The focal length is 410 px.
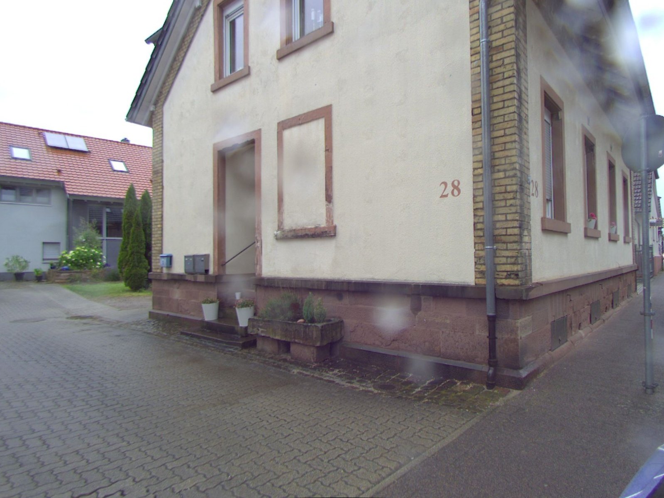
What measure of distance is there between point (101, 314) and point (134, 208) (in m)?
6.88

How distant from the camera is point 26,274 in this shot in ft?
80.1

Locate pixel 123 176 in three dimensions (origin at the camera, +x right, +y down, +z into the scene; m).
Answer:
(-14.22, -4.76, 28.34)

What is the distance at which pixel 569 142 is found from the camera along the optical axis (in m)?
6.59

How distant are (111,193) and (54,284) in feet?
26.3

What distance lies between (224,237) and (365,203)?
395 centimetres

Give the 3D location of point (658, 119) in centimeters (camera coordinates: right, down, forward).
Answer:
(344, -132, 426)

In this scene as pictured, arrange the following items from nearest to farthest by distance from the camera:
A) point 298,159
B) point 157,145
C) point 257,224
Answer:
point 298,159 → point 257,224 → point 157,145

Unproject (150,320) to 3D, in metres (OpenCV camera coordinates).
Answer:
(-4.46, 1.68, 10.25)

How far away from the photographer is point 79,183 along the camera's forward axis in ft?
84.1

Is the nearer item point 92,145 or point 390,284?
point 390,284

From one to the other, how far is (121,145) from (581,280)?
33.5 metres

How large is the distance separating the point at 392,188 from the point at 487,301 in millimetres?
1992

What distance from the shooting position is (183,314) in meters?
9.67

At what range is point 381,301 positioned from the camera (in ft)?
19.4

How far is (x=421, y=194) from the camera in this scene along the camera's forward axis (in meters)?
5.54

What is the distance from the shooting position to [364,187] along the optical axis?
619 cm

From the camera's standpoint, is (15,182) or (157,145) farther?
(15,182)

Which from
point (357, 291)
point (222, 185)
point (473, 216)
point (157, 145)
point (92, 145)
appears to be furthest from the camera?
point (92, 145)

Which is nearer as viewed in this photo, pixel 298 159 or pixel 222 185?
pixel 298 159

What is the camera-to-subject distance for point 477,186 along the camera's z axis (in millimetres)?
4964

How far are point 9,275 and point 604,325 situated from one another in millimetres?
28561

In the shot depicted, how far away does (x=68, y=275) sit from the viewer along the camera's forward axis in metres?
20.7
